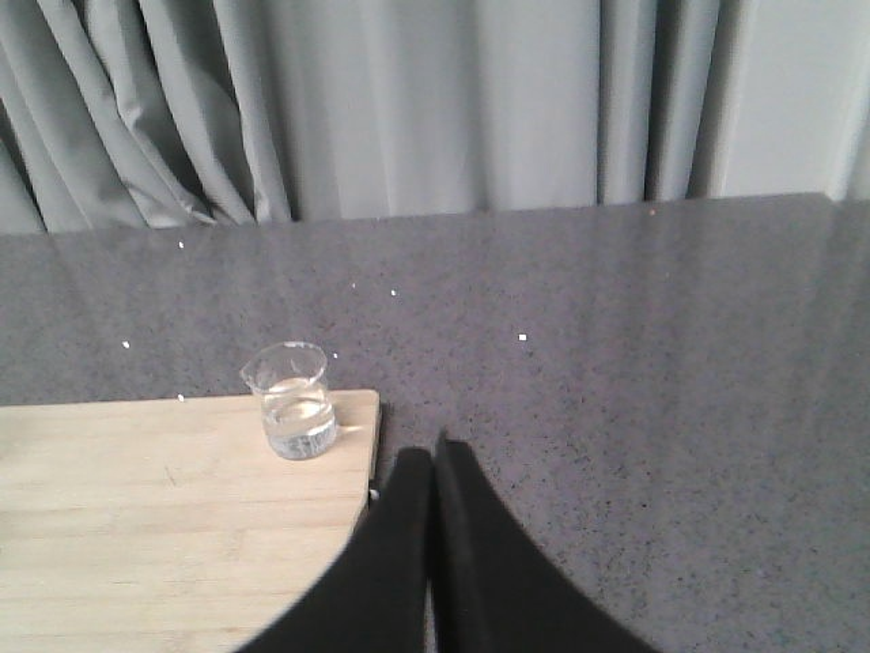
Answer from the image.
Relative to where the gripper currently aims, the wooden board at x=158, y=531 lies 15.8 centimetres left and 18.1 centimetres down.
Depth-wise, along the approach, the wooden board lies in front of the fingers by 21.8 centimetres.
